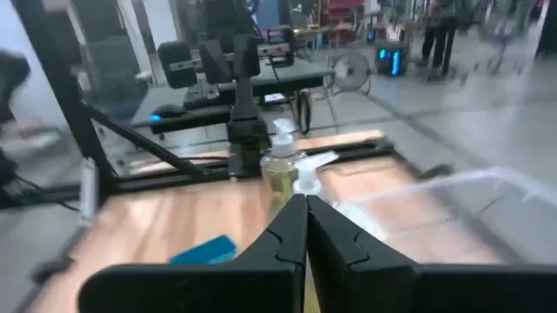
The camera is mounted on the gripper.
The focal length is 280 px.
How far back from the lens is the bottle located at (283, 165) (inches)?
13.7 in
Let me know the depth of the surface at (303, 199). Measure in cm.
10.1 cm
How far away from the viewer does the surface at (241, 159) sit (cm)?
71.9 cm
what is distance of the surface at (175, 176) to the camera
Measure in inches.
28.1 in
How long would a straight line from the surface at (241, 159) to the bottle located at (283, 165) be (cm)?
38.4 cm
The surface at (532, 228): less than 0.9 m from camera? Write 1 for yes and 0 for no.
1
